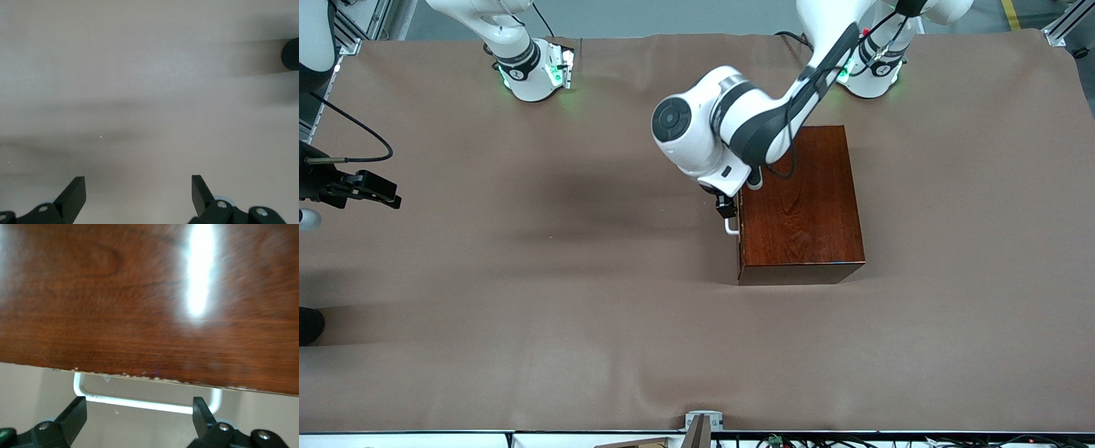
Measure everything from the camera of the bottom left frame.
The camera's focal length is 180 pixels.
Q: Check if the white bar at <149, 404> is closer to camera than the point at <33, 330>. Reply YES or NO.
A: NO.
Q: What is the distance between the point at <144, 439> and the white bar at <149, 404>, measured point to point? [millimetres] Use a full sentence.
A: The actual distance between the point at <144, 439> and the white bar at <149, 404> is close to 182 mm.
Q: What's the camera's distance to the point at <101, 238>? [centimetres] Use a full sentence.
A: Looking through the camera, the point at <101, 238> is about 17.7 cm away.
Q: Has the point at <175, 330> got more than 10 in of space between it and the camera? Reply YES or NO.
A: NO.
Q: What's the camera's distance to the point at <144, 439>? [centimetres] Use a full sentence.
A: From where the picture was taken, the point at <144, 439> is about 33.9 cm away.
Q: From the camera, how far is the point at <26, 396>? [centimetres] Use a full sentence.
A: Along the camera's viewing axis, the point at <26, 396> is 37.0 cm out.
